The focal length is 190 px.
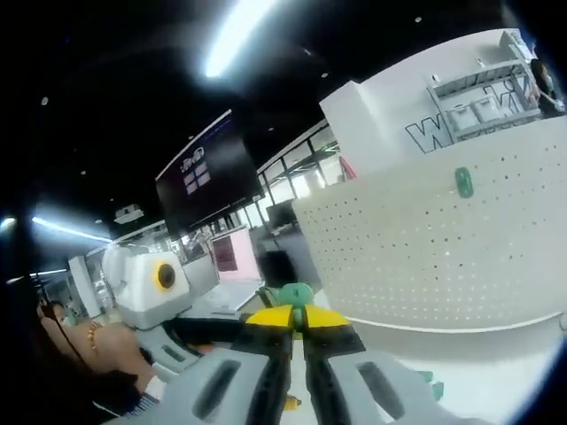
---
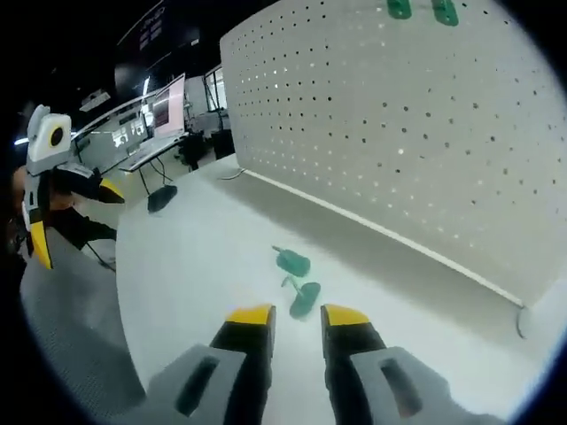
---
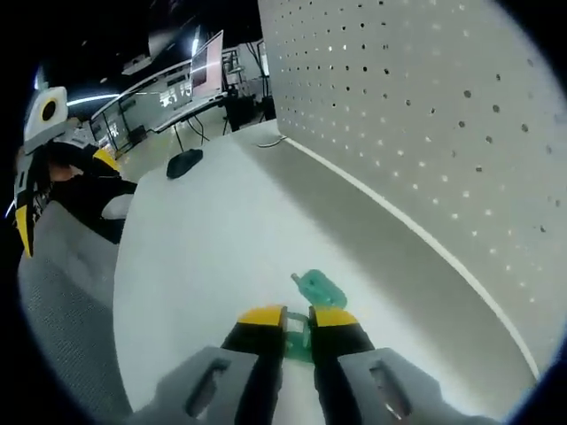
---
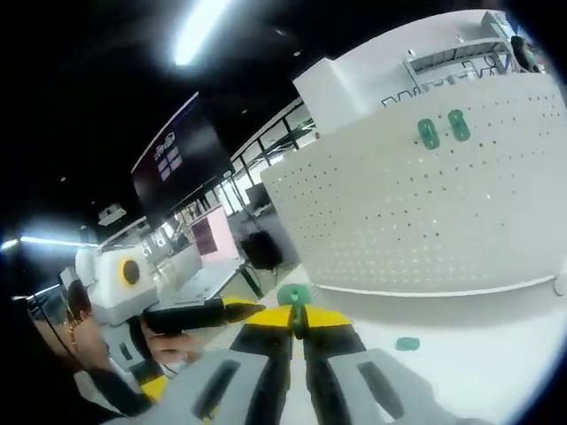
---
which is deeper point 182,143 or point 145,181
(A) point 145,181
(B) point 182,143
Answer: (A) point 145,181
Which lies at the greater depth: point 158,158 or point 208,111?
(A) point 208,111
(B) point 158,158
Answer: (B) point 158,158
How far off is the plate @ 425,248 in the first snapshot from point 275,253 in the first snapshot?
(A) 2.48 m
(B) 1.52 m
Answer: (A) 2.48 m
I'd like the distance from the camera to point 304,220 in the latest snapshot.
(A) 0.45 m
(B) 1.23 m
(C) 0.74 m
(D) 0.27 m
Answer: (A) 0.45 m
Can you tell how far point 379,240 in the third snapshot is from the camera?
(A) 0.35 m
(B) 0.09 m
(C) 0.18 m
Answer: (C) 0.18 m
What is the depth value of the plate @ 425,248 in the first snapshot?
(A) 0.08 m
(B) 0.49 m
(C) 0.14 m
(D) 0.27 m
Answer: (D) 0.27 m
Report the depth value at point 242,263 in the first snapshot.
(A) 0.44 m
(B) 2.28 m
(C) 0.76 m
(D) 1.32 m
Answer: (C) 0.76 m
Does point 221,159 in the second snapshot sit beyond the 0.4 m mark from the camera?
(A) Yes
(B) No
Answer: (A) Yes
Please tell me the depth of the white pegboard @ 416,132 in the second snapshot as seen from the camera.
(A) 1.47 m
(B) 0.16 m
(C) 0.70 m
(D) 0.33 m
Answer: (B) 0.16 m
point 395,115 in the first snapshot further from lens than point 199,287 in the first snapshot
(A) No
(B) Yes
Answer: (A) No
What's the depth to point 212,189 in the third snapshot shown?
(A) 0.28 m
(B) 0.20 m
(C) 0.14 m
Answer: (A) 0.28 m
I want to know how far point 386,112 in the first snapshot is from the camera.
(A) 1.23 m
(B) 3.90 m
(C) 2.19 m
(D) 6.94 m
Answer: (C) 2.19 m
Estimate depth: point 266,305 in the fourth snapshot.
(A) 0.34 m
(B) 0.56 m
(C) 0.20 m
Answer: (B) 0.56 m
